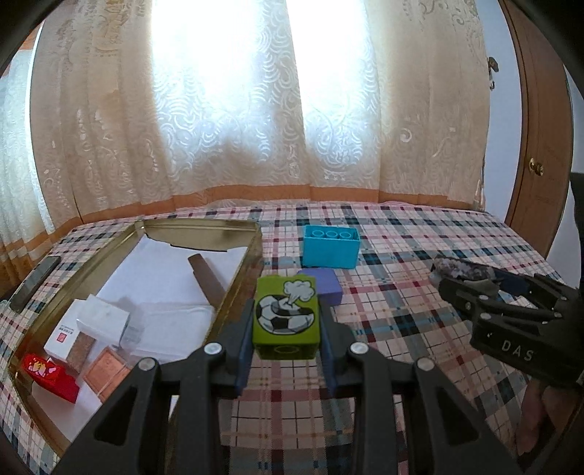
<question>how far away is point (354, 80) from the camera in this shot
(in metres)</question>
<answer>roughly 0.287 m</answer>
<question>Report the point-to-point distance between point (354, 80) and point (428, 84). (in metres)</question>
<answer>roughly 0.163 m</answer>
<question>Does point (428, 84) sit beyond the 0.6 m mark from the camera? Answer yes or no.</question>
<answer>no</answer>
<question>i need the depth for point (380, 320)
(in metres)</question>
<answer>roughly 0.192 m</answer>
<question>Is point (169, 129) or is point (444, 199) the farther one from the camera?</question>
<answer>point (444, 199)</answer>
